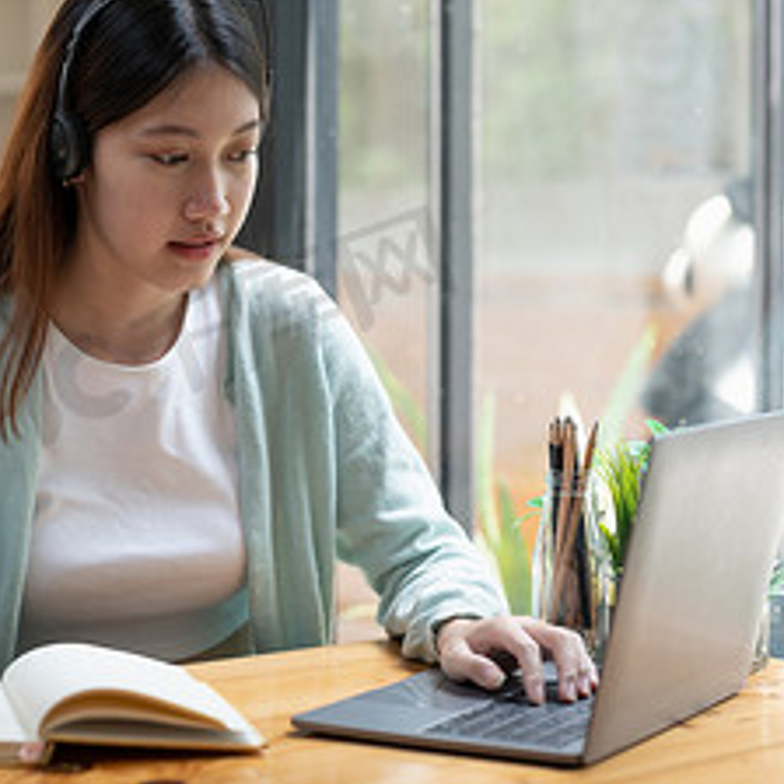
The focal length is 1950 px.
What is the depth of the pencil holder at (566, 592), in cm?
173.7
